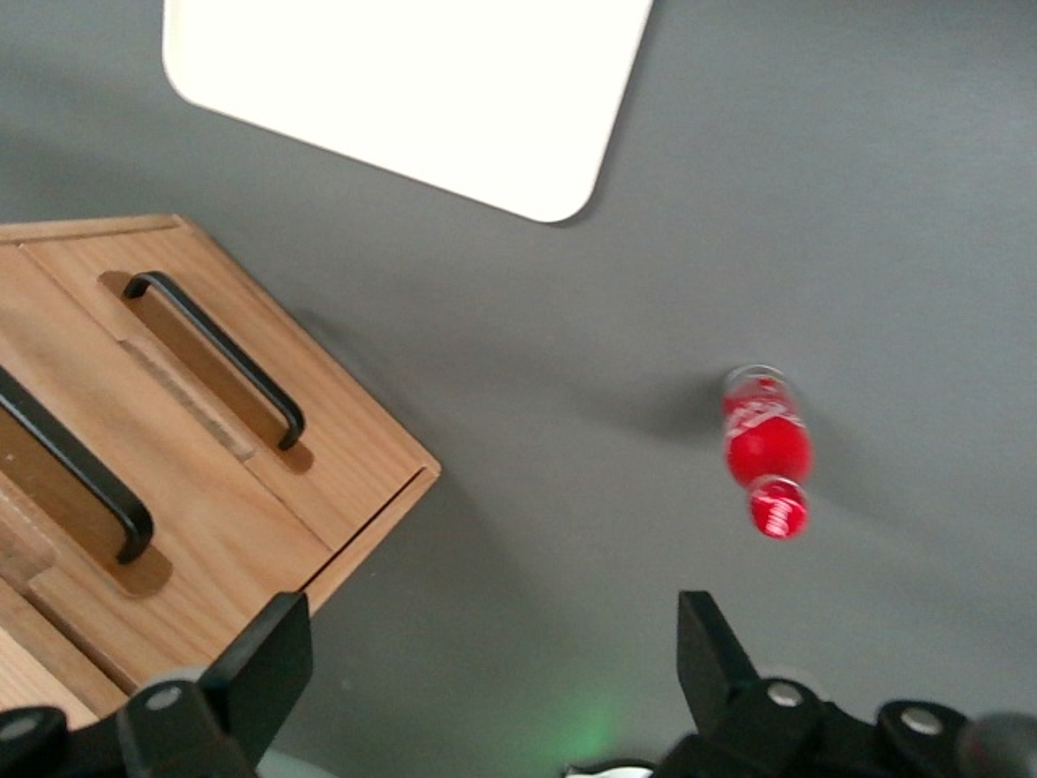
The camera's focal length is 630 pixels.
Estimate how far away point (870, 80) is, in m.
0.407
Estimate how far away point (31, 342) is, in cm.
38.5
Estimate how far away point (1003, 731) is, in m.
0.092
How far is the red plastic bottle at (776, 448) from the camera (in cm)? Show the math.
Actual size ≈ 5.1 cm
Opposite edges: (728, 465), (808, 438)
Size in pixels = √((808 - 728)² + (465 - 438)²) = 84 px
Distance = focal length × actual size / size in pixels = 630 × 5.1 / 84 = 38.2 cm
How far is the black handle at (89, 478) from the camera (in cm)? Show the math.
Actual size ≈ 11.4 cm
Opposite edges: (12, 376), (143, 549)
Size in pixels = √((143 - 12)² + (549 - 376)²) = 217 px
Distance = focal length × actual size / size in pixels = 630 × 11.4 / 217 = 33.1 cm
